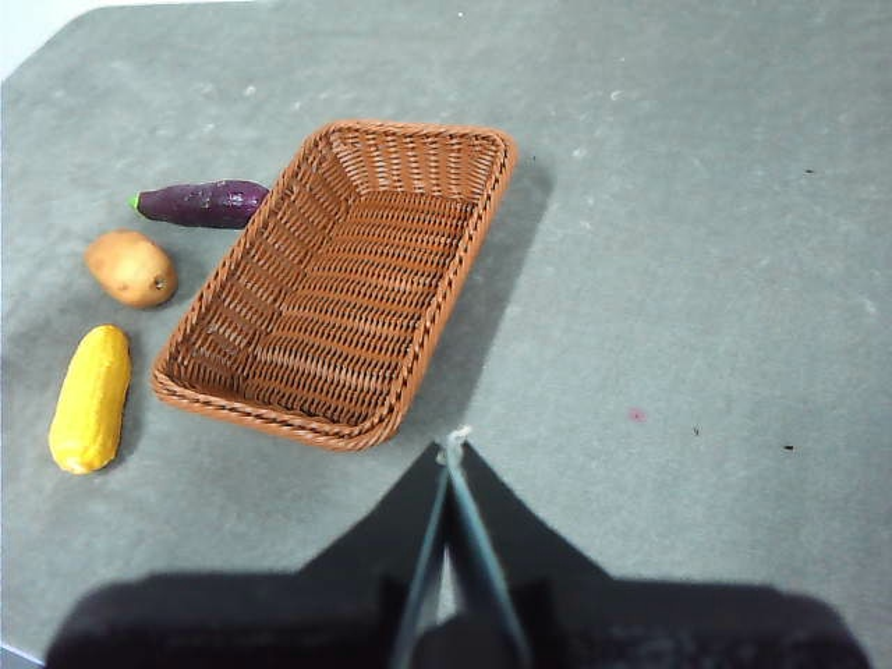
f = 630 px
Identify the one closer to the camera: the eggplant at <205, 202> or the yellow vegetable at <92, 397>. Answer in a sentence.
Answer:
Depth-wise, of the eggplant at <205, 202> and the yellow vegetable at <92, 397>, the nearer is the yellow vegetable.
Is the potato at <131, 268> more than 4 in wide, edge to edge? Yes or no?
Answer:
no
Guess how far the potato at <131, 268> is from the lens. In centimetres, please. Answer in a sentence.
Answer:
From the lens, the potato at <131, 268> is about 52 cm away.
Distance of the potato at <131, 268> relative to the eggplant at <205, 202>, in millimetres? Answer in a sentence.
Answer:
The direct distance between the eggplant at <205, 202> and the potato at <131, 268> works out to 95 mm.
